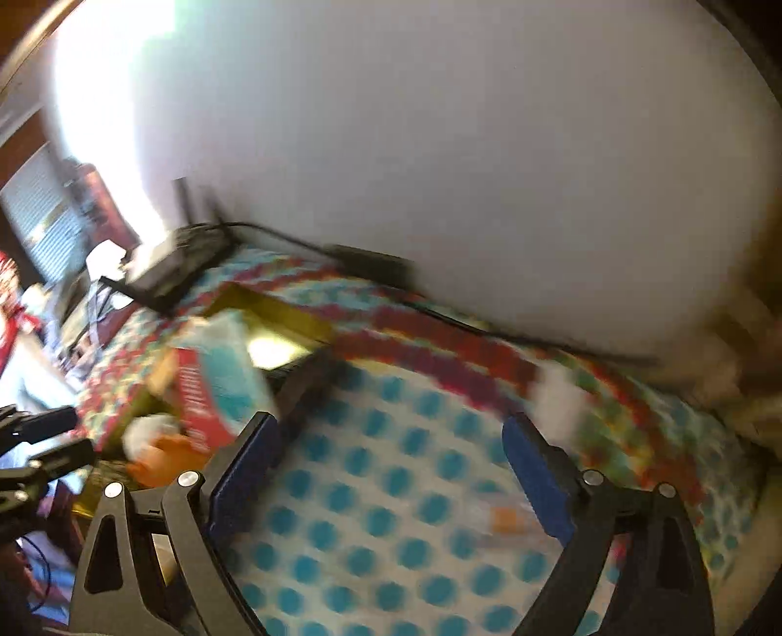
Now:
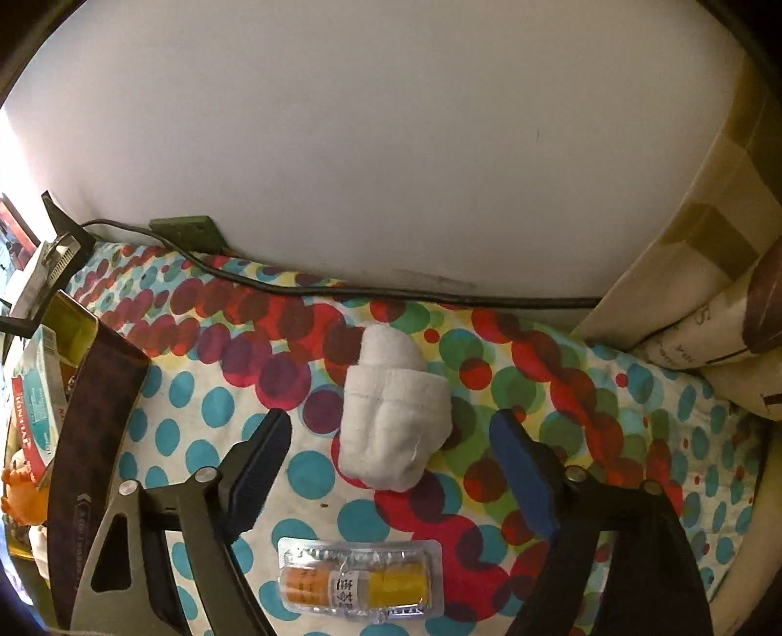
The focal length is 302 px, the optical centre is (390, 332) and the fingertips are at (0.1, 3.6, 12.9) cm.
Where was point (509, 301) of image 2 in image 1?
[607, 355]
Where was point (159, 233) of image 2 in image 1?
[338, 256]
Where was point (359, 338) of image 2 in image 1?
[530, 369]
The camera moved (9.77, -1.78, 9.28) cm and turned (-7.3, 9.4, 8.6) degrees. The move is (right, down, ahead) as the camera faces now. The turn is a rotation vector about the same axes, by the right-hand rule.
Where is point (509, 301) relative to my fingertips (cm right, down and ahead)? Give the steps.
Same point in image 1: (607, 355)
Lens distortion: too large to triangulate
Depth by eye ≈ 14.1 cm
Right of the camera ≈ 5.9 cm
Down from the camera ≈ -1.6 cm
Offset = (right, down, depth) − fingertips = (5.9, -1.6, 14.1) − (0.1, 3.6, 12.9) = (5.8, -5.2, 1.2) cm
Between the fingers? no
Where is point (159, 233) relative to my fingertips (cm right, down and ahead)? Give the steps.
Same point in image 1: (338, 256)
Lens distortion: too large to triangulate
Depth by eye ≈ 21.1 cm
Right of the camera ≈ -21.9 cm
Down from the camera ≈ -9.4 cm
Offset = (right, down, depth) − fingertips = (-21.9, -9.4, 21.1) − (0.1, 3.6, 12.9) = (-22.0, -13.0, 8.2) cm
Between the fingers? no
